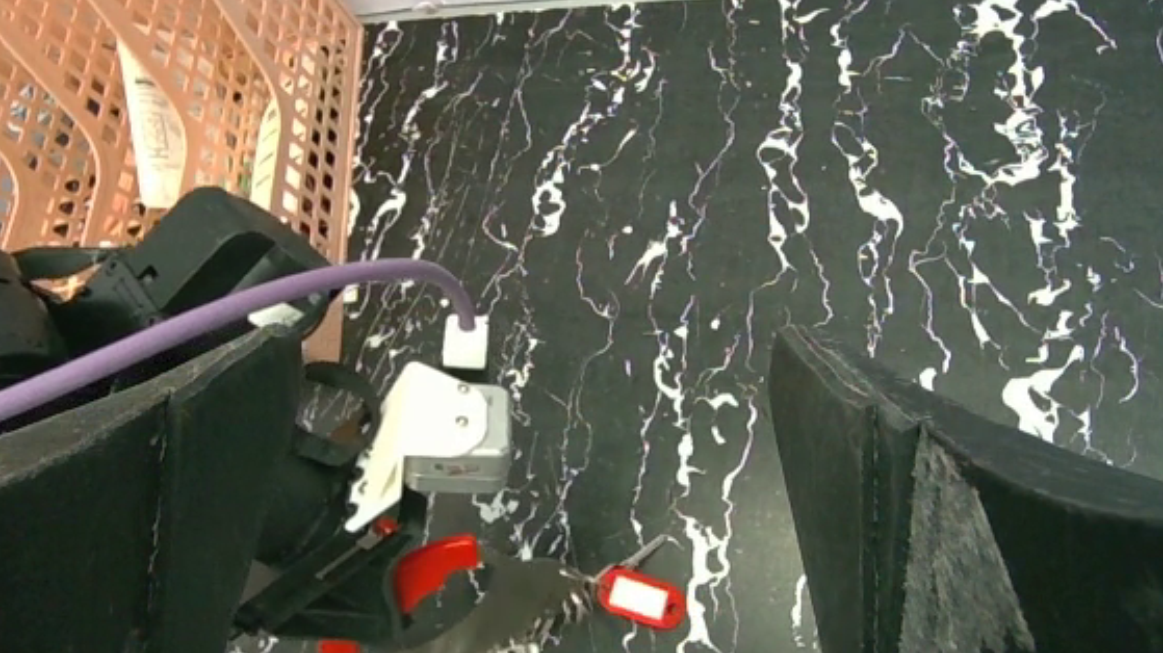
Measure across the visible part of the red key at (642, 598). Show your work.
Real size ≈ 5.0 cm
Opposite edges: (595, 581), (682, 614)
Size in pixels = √((682 - 595)² + (614 - 581)²) = 93 px
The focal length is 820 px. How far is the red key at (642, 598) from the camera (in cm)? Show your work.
Depth = focal length · real size / size in pixels = 820 · 5.0 / 93 = 44.1 cm
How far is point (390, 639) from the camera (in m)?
0.41
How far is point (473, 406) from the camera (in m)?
0.34
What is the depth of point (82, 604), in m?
0.08
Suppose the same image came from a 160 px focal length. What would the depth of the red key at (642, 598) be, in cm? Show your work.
Depth = focal length · real size / size in pixels = 160 · 5.0 / 93 = 8.6 cm
